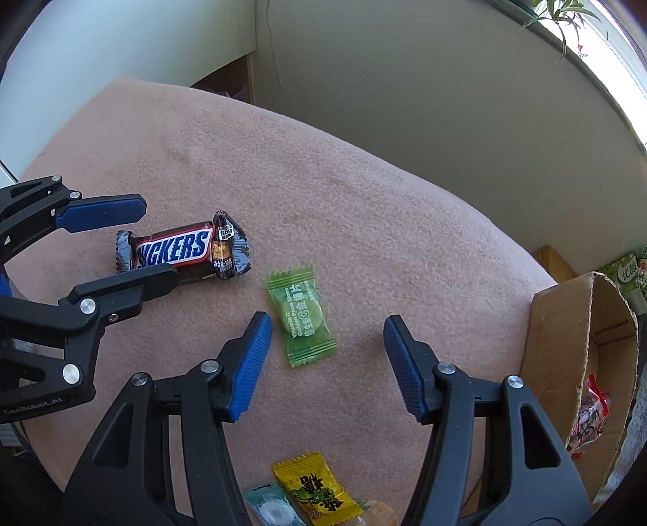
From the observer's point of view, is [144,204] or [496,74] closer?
[144,204]

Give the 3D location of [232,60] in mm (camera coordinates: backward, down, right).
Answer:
(-440, -477, -228)

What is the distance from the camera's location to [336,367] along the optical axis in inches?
4.41

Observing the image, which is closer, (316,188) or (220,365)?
(220,365)

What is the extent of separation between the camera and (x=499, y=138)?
38.4cm

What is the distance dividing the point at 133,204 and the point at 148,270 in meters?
0.047

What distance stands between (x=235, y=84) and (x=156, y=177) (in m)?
0.633

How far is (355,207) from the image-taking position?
14.7 centimetres

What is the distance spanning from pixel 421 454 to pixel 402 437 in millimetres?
19

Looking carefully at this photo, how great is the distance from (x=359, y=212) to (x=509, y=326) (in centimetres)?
12.7

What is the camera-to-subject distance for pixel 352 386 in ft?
0.358

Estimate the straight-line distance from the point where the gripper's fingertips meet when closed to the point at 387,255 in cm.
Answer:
5.1

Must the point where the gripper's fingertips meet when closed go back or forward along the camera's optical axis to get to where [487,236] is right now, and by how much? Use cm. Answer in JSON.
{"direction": "forward", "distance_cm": 2.2}

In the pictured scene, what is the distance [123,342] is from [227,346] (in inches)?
3.16

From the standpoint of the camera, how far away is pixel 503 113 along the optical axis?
0.335 metres

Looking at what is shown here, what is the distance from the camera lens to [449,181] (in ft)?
1.827

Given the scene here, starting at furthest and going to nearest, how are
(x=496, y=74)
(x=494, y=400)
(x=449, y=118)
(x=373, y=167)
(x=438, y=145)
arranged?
(x=438, y=145) > (x=449, y=118) > (x=496, y=74) > (x=373, y=167) > (x=494, y=400)

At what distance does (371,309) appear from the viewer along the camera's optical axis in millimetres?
125

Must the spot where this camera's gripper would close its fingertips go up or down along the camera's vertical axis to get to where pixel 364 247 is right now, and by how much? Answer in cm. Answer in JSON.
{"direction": "up", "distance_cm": 4.1}

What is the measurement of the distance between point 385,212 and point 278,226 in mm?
65

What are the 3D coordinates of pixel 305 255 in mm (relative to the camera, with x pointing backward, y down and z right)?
(-132, 0, -11)

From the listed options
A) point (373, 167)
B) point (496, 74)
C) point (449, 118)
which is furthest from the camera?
point (449, 118)

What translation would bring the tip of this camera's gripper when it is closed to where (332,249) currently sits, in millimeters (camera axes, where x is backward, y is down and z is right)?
(-6, -39, 3)

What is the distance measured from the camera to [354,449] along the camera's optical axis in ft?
0.315

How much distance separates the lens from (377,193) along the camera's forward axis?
0.153 meters

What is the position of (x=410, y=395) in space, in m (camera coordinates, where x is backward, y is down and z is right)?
(-0.073, 0.049, 0.030)

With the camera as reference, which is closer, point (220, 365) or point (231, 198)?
point (220, 365)
